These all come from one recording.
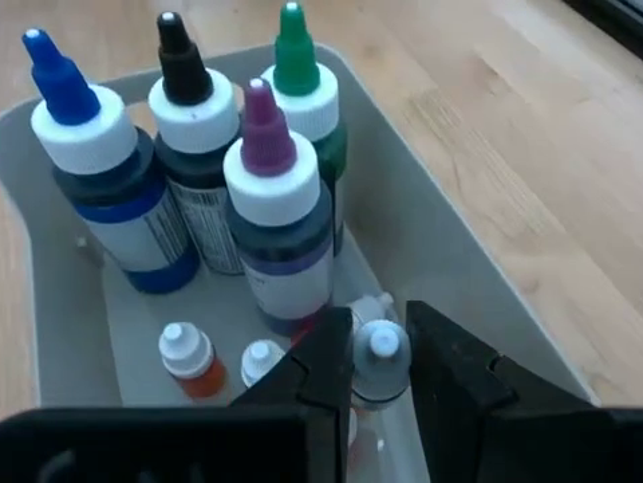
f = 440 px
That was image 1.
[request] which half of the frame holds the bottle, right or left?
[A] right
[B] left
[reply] [B] left
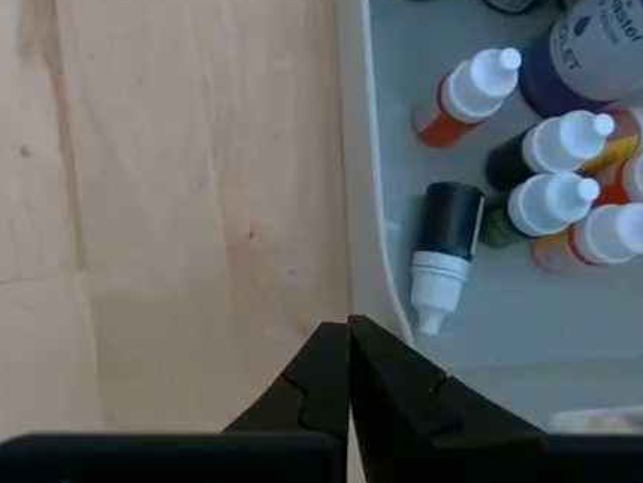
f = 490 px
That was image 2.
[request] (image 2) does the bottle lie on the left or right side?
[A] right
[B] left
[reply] [A] right
